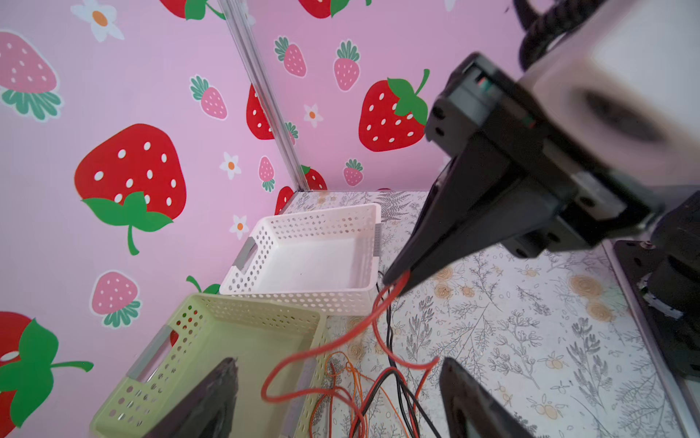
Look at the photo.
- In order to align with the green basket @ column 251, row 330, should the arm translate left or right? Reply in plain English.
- The side of the gripper that the green basket @ column 251, row 330 is on is the left.
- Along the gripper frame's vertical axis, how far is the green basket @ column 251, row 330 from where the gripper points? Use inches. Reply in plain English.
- The up/down offset of the green basket @ column 251, row 330 from the tool axis, in the tool frame, is 11.2in down.
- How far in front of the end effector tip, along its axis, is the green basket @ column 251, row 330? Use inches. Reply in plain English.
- The forward distance from the fingertips along the gripper's axis to the green basket @ column 251, row 330 is 11.0in.
